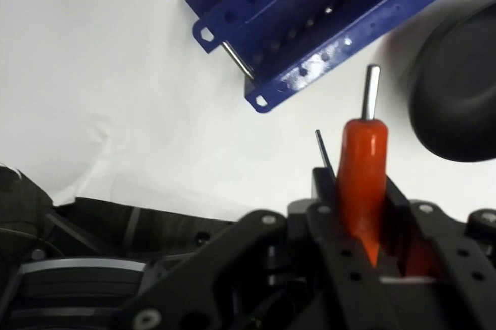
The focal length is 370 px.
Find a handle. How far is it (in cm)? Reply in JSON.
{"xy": [364, 160], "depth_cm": 13.6}
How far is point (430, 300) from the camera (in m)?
0.087
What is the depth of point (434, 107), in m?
0.422
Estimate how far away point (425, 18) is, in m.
0.373
